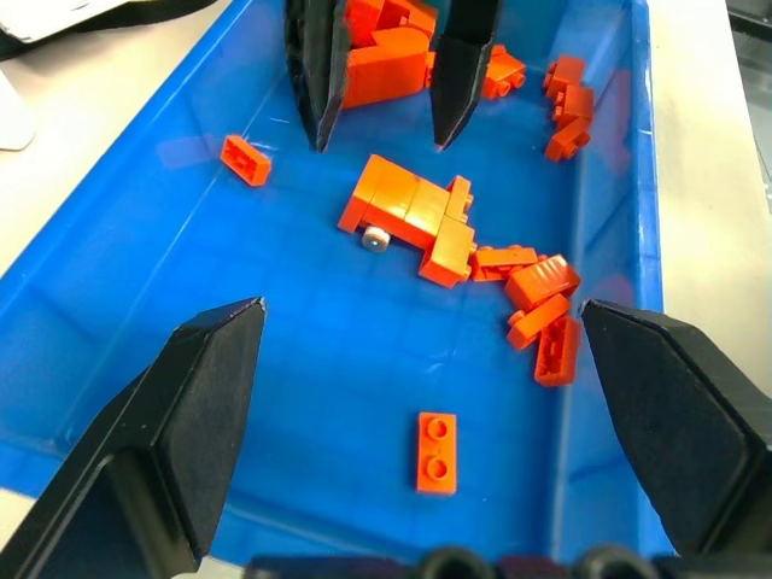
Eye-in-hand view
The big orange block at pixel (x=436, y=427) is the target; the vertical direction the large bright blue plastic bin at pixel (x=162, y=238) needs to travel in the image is down.
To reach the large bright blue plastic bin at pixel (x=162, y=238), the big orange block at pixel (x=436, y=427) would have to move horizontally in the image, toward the left.
